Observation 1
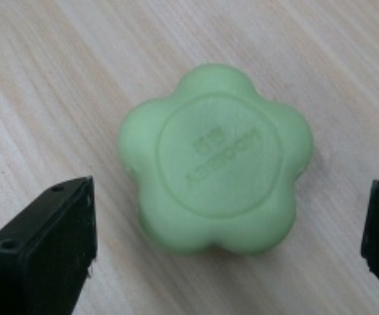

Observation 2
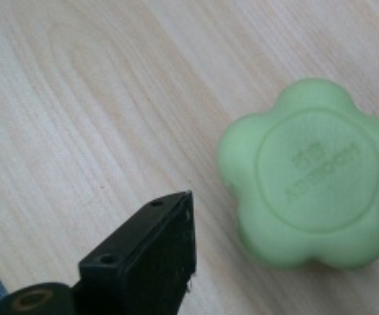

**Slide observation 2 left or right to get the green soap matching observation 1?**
left

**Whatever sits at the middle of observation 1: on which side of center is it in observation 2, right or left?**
right

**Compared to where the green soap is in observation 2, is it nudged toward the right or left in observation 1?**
left

